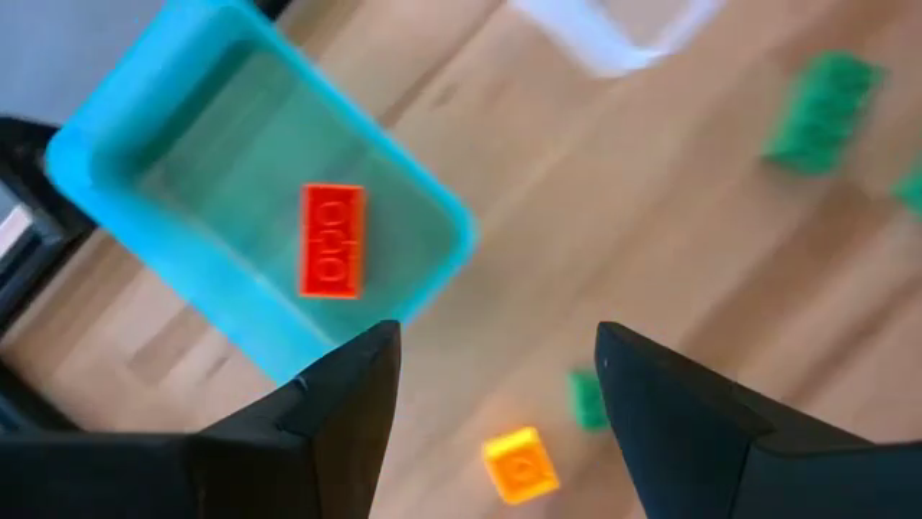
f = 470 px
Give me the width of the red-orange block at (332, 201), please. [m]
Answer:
roughly 0.033 m
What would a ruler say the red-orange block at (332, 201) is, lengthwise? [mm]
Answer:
About 64 mm, I think.
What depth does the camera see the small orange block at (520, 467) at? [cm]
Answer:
About 28.1 cm.
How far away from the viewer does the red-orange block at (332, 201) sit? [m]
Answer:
Close to 0.266 m.
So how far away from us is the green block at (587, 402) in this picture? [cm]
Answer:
29.0 cm, roughly.
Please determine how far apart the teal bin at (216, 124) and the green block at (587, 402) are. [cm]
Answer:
The distance is about 28.5 cm.
